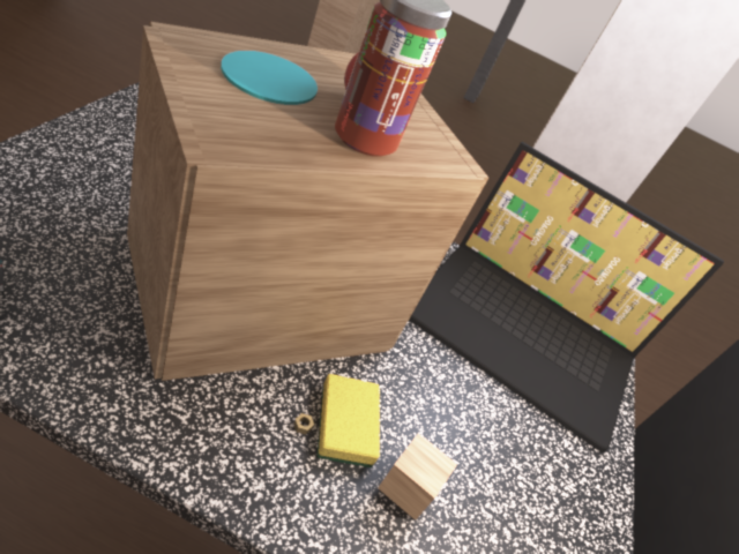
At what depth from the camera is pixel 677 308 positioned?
892mm

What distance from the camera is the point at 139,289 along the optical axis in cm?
72.2

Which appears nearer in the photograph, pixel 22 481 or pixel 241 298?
pixel 241 298

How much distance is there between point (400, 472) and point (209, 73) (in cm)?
45.2

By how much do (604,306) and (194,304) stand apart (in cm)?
65.9

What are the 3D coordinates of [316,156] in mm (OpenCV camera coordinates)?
(-48, -111, 538)

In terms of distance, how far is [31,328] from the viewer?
647mm

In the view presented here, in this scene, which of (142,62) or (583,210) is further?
(583,210)

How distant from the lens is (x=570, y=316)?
976 millimetres

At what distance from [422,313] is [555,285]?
0.842 ft

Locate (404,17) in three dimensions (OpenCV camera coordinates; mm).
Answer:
(29, -213, 481)

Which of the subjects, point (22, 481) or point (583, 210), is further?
point (22, 481)

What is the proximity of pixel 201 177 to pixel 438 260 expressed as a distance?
0.31 m

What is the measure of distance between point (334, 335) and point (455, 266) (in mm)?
325

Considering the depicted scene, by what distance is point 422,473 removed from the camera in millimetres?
617

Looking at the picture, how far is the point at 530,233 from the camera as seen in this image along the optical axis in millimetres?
952

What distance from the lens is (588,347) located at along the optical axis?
93.2 cm

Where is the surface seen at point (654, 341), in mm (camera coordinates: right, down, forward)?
(1129, 254, 2322)

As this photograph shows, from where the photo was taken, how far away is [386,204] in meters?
0.58

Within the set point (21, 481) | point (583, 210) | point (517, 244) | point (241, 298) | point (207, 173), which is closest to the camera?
point (207, 173)

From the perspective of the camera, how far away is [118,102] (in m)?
1.01

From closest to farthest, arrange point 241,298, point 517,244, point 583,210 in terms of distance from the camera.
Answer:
point 241,298 → point 583,210 → point 517,244

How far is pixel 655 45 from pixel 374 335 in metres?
1.49
